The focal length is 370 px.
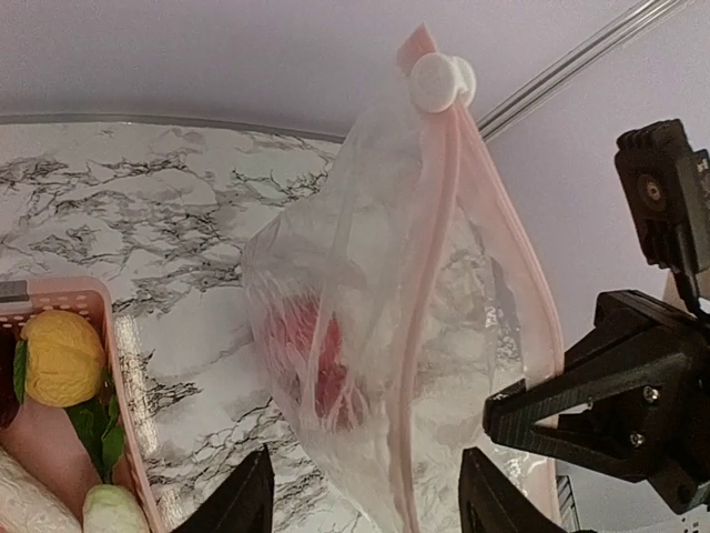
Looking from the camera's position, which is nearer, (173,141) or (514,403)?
(514,403)

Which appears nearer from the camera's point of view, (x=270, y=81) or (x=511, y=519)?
(x=511, y=519)

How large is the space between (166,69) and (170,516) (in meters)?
0.466

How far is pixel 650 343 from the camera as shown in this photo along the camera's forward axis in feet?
0.361

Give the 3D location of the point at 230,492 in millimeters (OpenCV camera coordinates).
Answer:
(-29, 48, 69)

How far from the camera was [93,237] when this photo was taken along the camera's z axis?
0.305 m

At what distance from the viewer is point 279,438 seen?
345 millimetres

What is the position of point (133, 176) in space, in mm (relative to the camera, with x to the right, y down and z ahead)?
(-253, -108, 353)

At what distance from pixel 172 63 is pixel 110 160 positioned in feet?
0.431

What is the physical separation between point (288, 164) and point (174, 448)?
1.245ft

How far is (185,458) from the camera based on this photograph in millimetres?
284

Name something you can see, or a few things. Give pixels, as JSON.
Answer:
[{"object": "white slider", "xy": [440, 81]}]

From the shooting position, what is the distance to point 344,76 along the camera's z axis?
473 mm

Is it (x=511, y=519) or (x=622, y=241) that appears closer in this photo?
(x=511, y=519)

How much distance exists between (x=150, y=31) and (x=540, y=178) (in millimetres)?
658

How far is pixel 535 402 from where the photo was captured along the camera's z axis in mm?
119

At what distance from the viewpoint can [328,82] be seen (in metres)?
0.477

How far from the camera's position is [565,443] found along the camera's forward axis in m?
0.121
